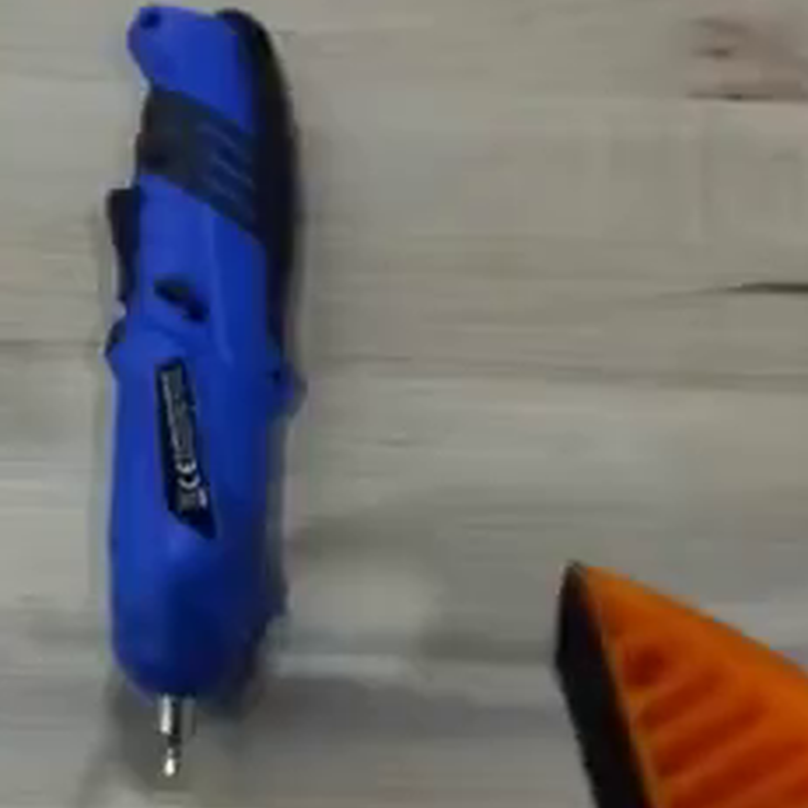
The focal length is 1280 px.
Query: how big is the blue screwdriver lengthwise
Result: 20.0 centimeters
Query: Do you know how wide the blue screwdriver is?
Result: 5.3 centimeters
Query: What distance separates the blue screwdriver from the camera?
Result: 36.4 centimeters
